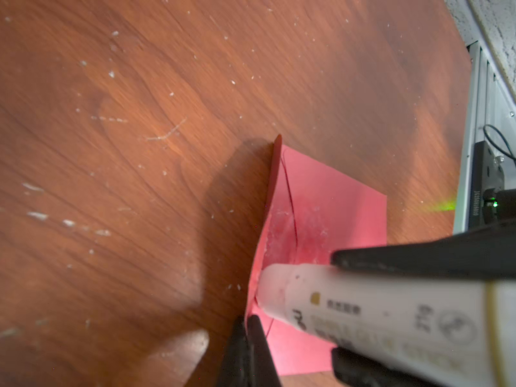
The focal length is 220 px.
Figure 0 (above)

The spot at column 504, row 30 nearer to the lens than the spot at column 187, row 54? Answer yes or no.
No

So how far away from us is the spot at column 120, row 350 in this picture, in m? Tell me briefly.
Roughly 0.073 m.

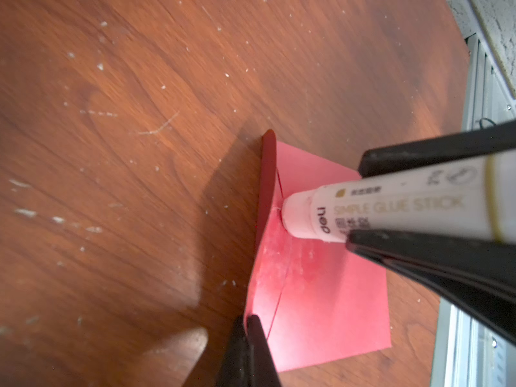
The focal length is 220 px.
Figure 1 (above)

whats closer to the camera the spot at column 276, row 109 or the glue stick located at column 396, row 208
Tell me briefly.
Looks like the glue stick located at column 396, row 208.

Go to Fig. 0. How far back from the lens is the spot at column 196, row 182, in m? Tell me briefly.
Looks like 0.097 m.

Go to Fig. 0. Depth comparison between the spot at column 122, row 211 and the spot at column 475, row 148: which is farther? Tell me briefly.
I think the spot at column 475, row 148.

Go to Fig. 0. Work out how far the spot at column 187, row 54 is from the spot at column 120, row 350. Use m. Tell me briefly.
About 0.120 m.

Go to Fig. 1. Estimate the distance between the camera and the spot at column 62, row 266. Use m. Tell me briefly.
I'd estimate 0.069 m.

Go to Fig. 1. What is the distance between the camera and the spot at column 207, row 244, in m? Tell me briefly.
Around 0.096 m.

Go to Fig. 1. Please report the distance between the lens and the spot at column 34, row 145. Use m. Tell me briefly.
It's about 0.071 m away.

